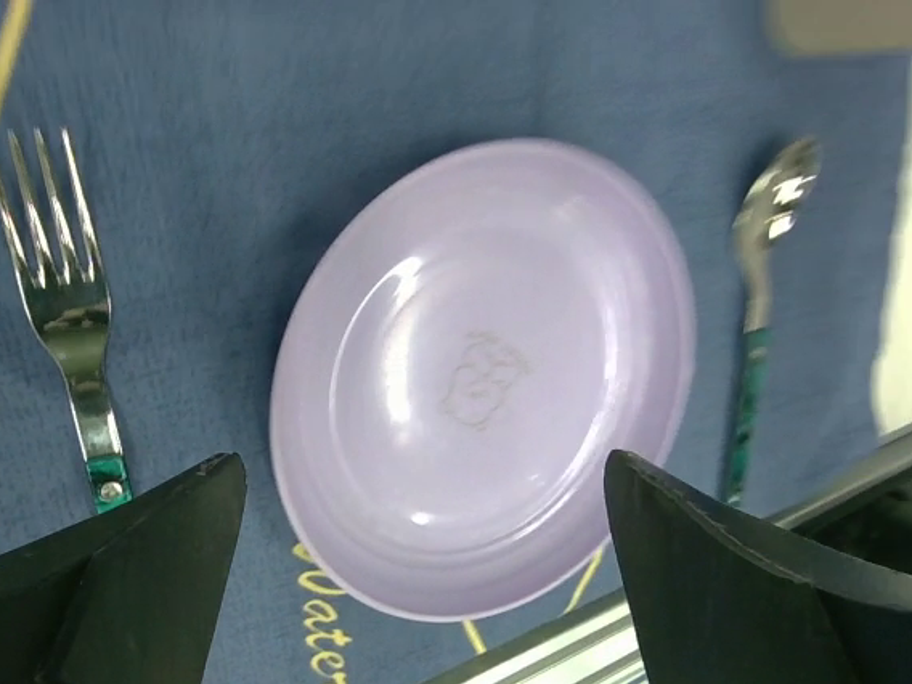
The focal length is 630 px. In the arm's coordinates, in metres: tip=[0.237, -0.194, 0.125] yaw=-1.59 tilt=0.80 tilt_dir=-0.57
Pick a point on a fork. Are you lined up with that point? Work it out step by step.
Fork: pixel (65, 296)
Going straight down, the gripper lands at: (305, 391)
Offset right in the image: about -0.074 m
Offset up in the image: about 0.038 m
Image right, in the arm's axes = (cos(yaw), sin(yaw)) = (cos(-1.59), sin(-1.59)) = (-0.019, -1.000)
Image up, in the arm's axes = (-sin(yaw), cos(yaw)) = (1.000, -0.019)
Move = offset right * image right + offset up * image up = -0.074 * (-0.019, -1.000) + 0.038 * (1.000, -0.019) = (0.039, 0.073) m
Target = tip + move = (0.237, -0.194) + (0.039, 0.073) = (0.276, -0.121) m
Distance to move = sqrt(0.039^2 + 0.073^2) = 0.083 m
Lined up (within 0.02 m)? 0.083 >= 0.02, so no
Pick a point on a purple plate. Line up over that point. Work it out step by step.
Purple plate: pixel (490, 333)
Going straight down, the gripper lands at: (305, 391)
Offset right in the image: about 0.084 m
Offset up in the image: about 0.016 m
Image right, in the arm's axes = (cos(yaw), sin(yaw)) = (cos(-1.59), sin(-1.59)) = (-0.019, -1.000)
Image up, in the arm's axes = (-sin(yaw), cos(yaw)) = (1.000, -0.019)
Move = offset right * image right + offset up * image up = 0.084 * (-0.019, -1.000) + 0.016 * (1.000, -0.019) = (0.014, -0.084) m
Target = tip + move = (0.237, -0.194) + (0.014, -0.084) = (0.251, -0.278) m
Distance to move = sqrt(0.014^2 + (-0.084)^2) = 0.085 m
Lined up to begin with (within 0.02 m)? 0.085 >= 0.02, so no
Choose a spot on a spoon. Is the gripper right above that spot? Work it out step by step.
Spoon: pixel (782, 188)
Going straight down, the gripper lands at: (305, 391)
Offset right in the image: about 0.244 m
Offset up in the image: about 0.080 m
Image right, in the arm's axes = (cos(yaw), sin(yaw)) = (cos(-1.59), sin(-1.59)) = (-0.019, -1.000)
Image up, in the arm's axes = (-sin(yaw), cos(yaw)) = (1.000, -0.019)
Move = offset right * image right + offset up * image up = 0.244 * (-0.019, -1.000) + 0.080 * (1.000, -0.019) = (0.075, -0.246) m
Target = tip + move = (0.237, -0.194) + (0.075, -0.246) = (0.312, -0.440) m
Distance to move = sqrt(0.075^2 + (-0.246)^2) = 0.257 m
Lined up (within 0.02 m)? 0.257 >= 0.02, so no
